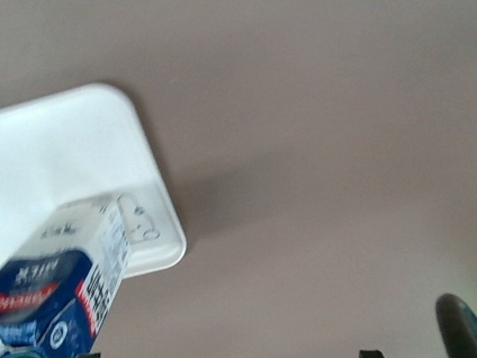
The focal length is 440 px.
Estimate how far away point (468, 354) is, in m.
0.124
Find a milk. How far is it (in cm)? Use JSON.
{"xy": [48, 305], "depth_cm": 30.5}
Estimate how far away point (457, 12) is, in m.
0.394
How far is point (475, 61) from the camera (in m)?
0.417
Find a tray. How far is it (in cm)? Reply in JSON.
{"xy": [20, 176], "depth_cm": 45.0}
